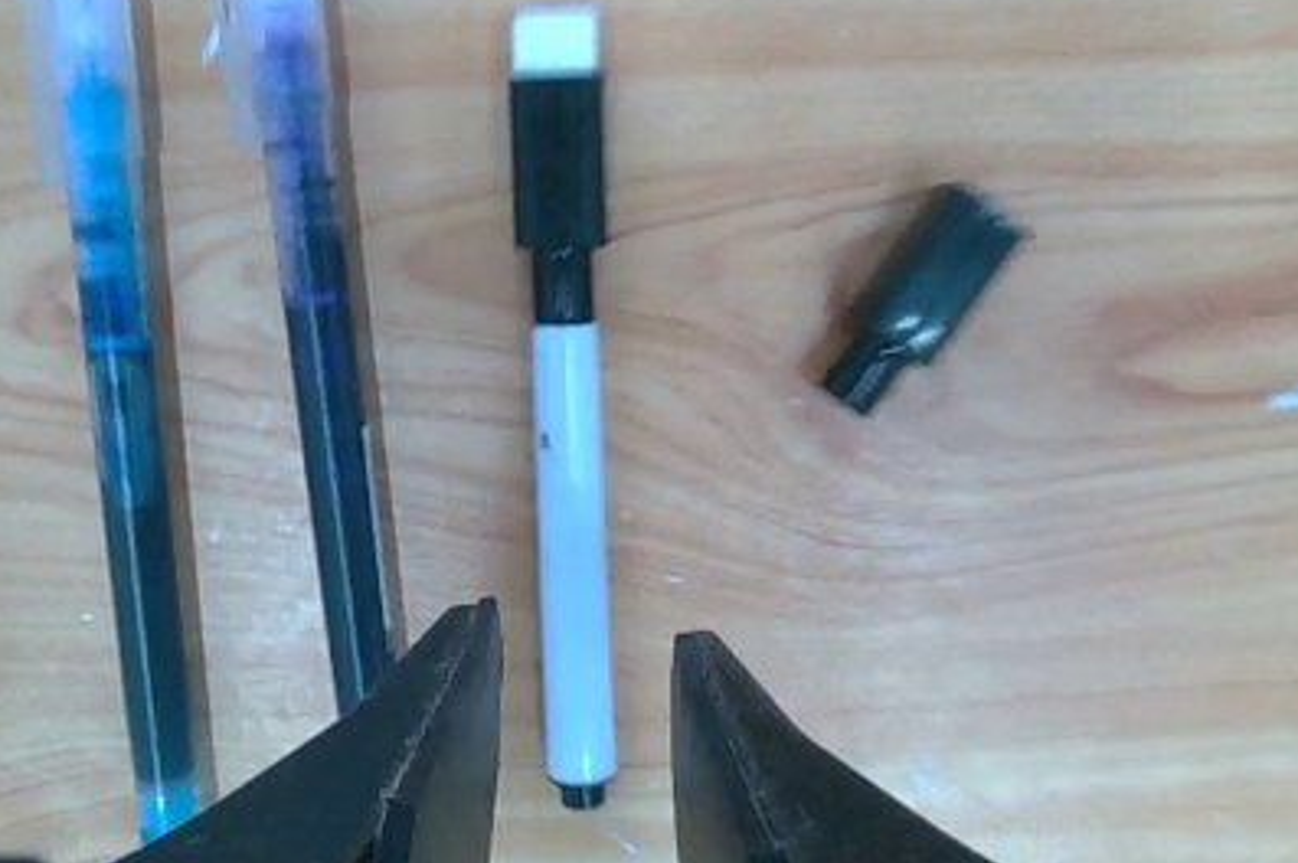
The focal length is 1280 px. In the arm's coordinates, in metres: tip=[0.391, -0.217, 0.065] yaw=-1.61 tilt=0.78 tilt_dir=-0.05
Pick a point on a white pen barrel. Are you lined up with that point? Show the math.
White pen barrel: at (570, 351)
Spot straight below the gripper: (579, 595)
Error right in the image ≈ -0.001 m
Error up in the image ≈ 0.035 m
Image right, in the arm's axes = (cos(yaw), sin(yaw)) = (cos(-1.61), sin(-1.61)) = (-0.039, -0.999)
Image up, in the arm's axes = (-sin(yaw), cos(yaw)) = (0.999, -0.039)
Move = error right × image right + error up × image up = -0.001 × (-0.039, -0.999) + 0.035 × (0.999, -0.039) = (0.035, 0.000) m
New position = tip + move = (0.391, -0.217) + (0.035, 0.000) = (0.426, -0.217) m
Distance to move = √(0.035² + 0.000²) = 0.035 m
Lined up (within 0.02 m)? 0.035 ≥ 0.02, so no
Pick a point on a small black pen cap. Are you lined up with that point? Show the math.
Small black pen cap: at (953, 246)
Spot straight below the gripper: (579, 595)
Error right in the image ≈ 0.049 m
Error up in the image ≈ 0.050 m
Image right, in the arm's axes = (cos(yaw), sin(yaw)) = (cos(-1.61), sin(-1.61)) = (-0.039, -0.999)
Image up, in the arm's axes = (-sin(yaw), cos(yaw)) = (0.999, -0.039)
Move = error right × image right + error up × image up = 0.049 × (-0.039, -0.999) + 0.050 × (0.999, -0.039) = (0.048, -0.051) m
New position = tip + move = (0.391, -0.217) + (0.048, -0.051) = (0.439, -0.268) m
Distance to move = √(0.048² + (-0.051)²) = 0.070 m
Lined up (within 0.02 m)? 0.070 ≥ 0.02, so no
